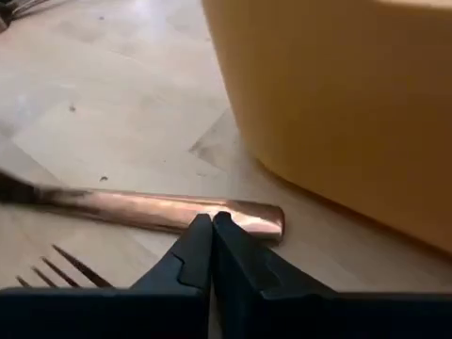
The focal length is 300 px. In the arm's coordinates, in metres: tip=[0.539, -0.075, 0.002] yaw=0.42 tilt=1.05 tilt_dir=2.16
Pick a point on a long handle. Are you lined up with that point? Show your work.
Long handle: pixel (135, 209)
Going straight down, the gripper lands at: (216, 234)
Offset right in the picture ≈ -0.033 m
Offset up in the picture ≈ 0.014 m
Picture right, in the arm's axes = (cos(yaw), sin(yaw)) = (cos(0.42), sin(0.42)) = (0.913, 0.408)
Picture up, in the arm's axes = (-sin(yaw), cos(yaw)) = (-0.408, 0.913)
Move = offset right × picture right + offset up × picture up = -0.033 × (0.913, 0.408) + 0.014 × (-0.408, 0.913) = (-0.036, -0.001) m
Target = tip + move = (0.539, -0.075) + (-0.036, -0.001) = (0.503, -0.076) m
Length of the move = √((-0.036)² + (-0.001)²) = 0.036 m
Lined up (within 0.02 m)? 0.036 ≥ 0.02, so no
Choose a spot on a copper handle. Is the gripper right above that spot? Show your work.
Copper handle: pixel (256, 218)
Going straight down, the gripper lands at: (216, 234)
Offset right in the picture ≈ 0.015 m
Offset up in the picture ≈ 0.002 m
Picture right, in the arm's axes = (cos(yaw), sin(yaw)) = (cos(0.42), sin(0.42)) = (0.913, 0.408)
Picture up, in the arm's axes = (-sin(yaw), cos(yaw)) = (-0.408, 0.913)
Move = offset right × picture right + offset up × picture up = 0.015 × (0.913, 0.408) + 0.002 × (-0.408, 0.913) = (0.013, 0.008) m
Target = tip + move = (0.539, -0.075) + (0.013, 0.008) = (0.552, -0.067) m
Length of the move = √(0.013² + 0.008²) = 0.015 m
Lined up (within 0.02 m)? 0.015 < 0.02, so yes
